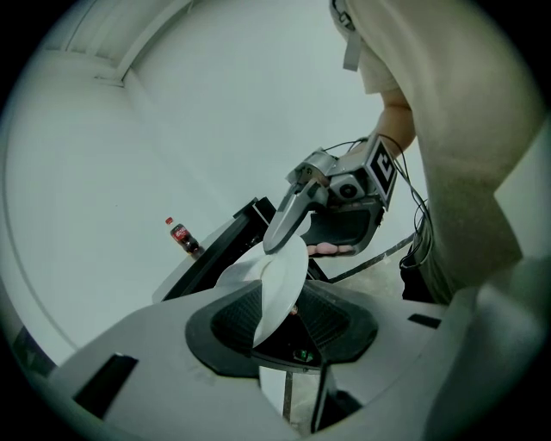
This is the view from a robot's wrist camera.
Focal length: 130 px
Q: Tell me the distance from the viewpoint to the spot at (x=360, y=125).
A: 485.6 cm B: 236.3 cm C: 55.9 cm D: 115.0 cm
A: C: 55.9 cm
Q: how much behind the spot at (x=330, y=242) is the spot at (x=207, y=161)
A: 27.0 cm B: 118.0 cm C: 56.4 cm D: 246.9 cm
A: C: 56.4 cm
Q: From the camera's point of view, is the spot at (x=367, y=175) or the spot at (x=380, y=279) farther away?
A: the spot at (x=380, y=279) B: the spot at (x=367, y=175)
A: A: the spot at (x=380, y=279)
